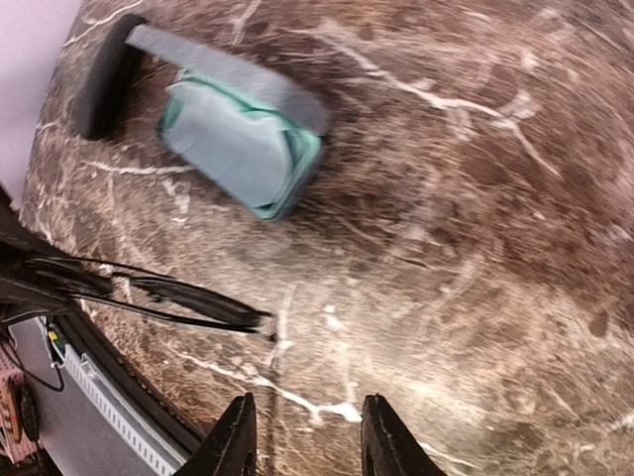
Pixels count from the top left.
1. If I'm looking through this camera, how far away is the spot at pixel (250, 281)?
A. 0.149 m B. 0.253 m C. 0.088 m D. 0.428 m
B
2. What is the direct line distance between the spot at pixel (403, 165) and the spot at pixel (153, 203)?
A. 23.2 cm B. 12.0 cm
A
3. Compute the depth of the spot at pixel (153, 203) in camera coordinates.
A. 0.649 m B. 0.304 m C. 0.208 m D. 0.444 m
B
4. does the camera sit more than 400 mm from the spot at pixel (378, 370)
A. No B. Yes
A
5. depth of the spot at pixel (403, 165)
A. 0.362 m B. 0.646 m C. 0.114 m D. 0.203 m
D
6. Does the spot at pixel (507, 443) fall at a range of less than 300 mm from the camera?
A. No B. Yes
B
